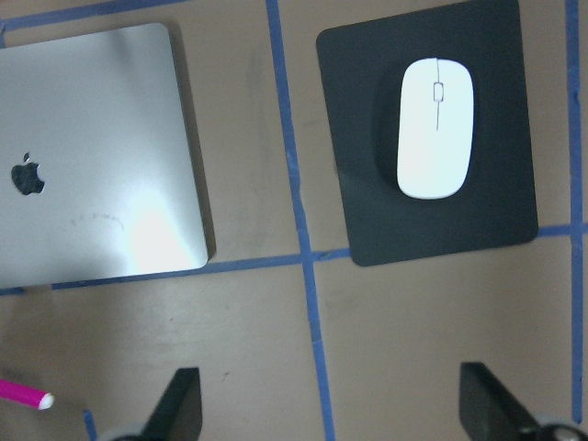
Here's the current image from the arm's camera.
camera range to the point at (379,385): 42 cm
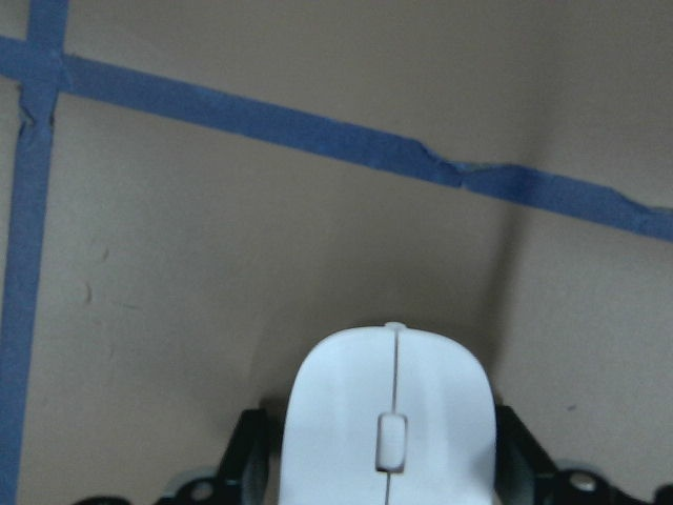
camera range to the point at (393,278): 14 cm
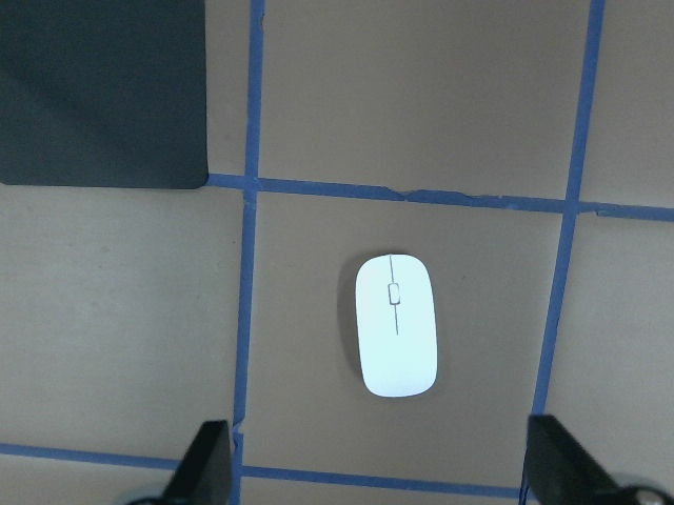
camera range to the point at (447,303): 38 cm
